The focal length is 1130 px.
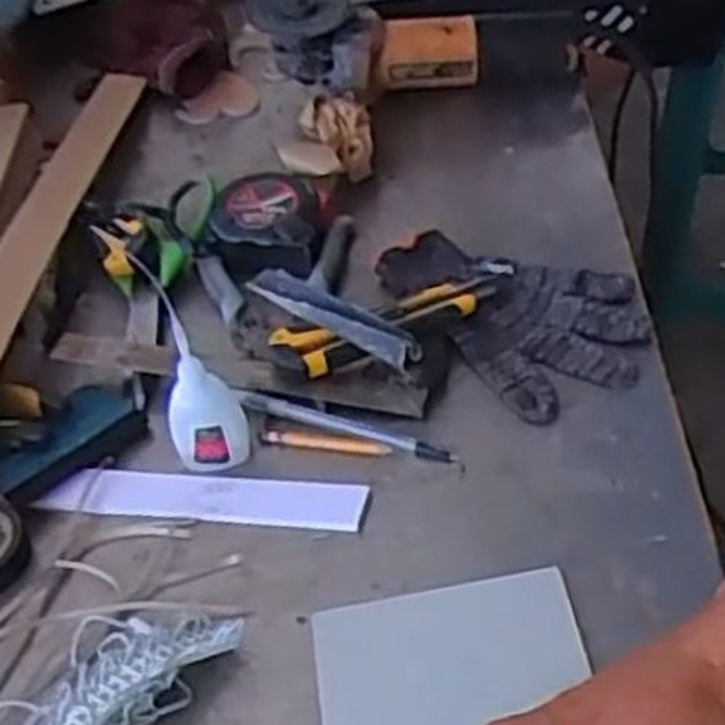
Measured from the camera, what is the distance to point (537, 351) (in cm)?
73.8

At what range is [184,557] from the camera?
25.93 inches

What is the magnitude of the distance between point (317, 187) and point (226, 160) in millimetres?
130

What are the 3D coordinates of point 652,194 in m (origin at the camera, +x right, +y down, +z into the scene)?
(0.441, -0.255, 1.695)

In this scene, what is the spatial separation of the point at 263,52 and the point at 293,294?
39.1cm

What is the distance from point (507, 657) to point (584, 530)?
3.54 inches

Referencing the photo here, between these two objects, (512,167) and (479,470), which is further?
(512,167)

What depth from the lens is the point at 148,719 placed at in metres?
0.582

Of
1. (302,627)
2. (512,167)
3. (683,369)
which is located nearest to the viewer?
(302,627)

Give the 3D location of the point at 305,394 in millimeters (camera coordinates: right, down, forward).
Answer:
(-36, 20, 724)

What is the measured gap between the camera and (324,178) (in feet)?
2.821

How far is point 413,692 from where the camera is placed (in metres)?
0.583

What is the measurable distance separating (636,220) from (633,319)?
103.8 centimetres

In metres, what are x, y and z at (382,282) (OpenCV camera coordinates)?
(0.015, -0.057, 0.806)

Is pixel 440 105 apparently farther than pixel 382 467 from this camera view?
Yes

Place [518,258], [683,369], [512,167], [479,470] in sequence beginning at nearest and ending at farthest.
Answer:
[479,470] → [518,258] → [512,167] → [683,369]

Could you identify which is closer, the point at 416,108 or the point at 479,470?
the point at 479,470

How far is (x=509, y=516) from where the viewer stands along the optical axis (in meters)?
0.648

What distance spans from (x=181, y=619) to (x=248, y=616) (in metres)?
0.036

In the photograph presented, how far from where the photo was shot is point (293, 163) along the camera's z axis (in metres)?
0.865

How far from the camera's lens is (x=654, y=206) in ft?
5.673

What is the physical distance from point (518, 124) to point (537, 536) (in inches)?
17.27

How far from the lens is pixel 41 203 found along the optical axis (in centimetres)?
88.5
